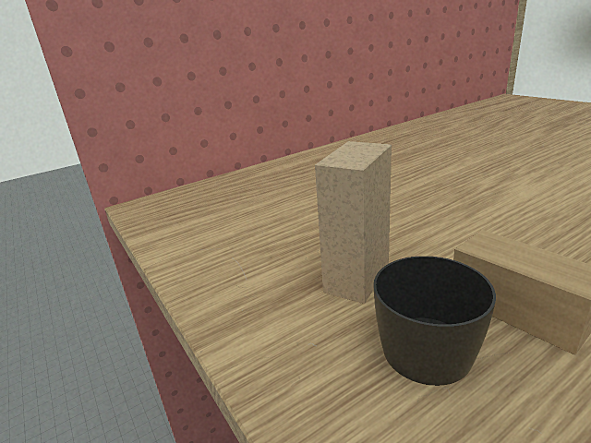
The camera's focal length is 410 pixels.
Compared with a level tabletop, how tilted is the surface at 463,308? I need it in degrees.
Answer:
82°
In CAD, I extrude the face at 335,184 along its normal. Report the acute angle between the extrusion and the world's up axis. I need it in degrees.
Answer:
90°
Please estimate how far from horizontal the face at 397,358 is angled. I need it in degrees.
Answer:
80°
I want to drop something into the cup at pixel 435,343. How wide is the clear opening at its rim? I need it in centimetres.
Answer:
8 centimeters
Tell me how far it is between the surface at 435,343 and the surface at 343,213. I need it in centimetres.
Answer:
12 centimeters
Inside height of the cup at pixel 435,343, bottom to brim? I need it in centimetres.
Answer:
6 centimeters
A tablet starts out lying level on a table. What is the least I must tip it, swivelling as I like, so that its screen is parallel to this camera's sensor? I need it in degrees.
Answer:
63°
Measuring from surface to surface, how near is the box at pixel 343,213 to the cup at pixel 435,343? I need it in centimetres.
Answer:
3 centimeters
